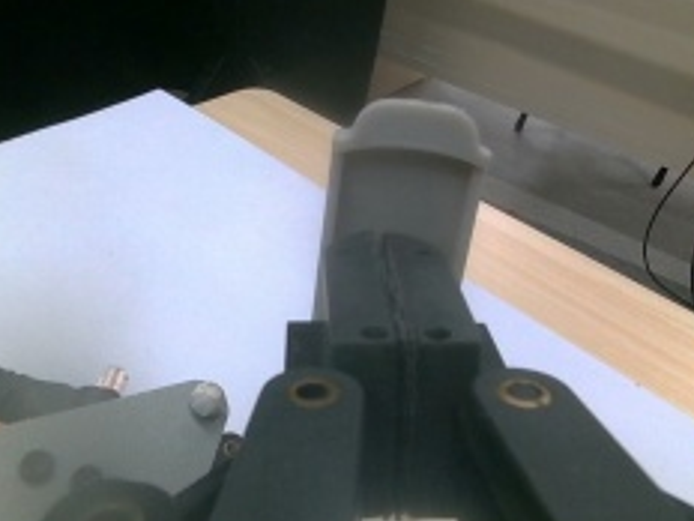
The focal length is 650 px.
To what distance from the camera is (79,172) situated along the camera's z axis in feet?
1.34

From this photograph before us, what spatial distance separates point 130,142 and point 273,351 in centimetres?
21.6

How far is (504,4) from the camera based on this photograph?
4.548 feet

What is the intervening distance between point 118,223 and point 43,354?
10.2 cm

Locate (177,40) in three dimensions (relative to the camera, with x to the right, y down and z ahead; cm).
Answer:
(-23.9, -31.0, 89.8)

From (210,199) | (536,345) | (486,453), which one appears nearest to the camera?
(486,453)

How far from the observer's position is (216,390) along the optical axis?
0.09m

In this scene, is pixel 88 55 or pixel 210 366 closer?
pixel 210 366

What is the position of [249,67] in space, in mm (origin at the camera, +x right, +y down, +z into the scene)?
(-161, -317, 1054)

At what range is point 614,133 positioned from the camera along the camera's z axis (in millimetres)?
1386

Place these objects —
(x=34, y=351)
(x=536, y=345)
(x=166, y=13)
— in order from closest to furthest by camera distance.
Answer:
(x=34, y=351) → (x=536, y=345) → (x=166, y=13)

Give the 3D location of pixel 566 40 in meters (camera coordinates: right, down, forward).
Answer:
(0.451, -0.454, 1.348)

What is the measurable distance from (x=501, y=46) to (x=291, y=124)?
3.461 feet

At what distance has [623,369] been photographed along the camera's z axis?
35.4 centimetres

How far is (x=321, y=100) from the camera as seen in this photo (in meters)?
1.28

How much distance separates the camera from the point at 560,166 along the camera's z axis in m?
1.84

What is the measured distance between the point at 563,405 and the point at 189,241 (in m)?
0.32

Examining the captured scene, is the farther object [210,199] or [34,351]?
[210,199]

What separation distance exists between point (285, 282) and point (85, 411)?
9.90 inches

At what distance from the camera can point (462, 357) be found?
0.266 feet

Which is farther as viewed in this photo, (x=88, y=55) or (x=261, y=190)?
(x=88, y=55)

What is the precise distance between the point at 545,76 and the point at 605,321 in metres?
1.15

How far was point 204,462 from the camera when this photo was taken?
89mm
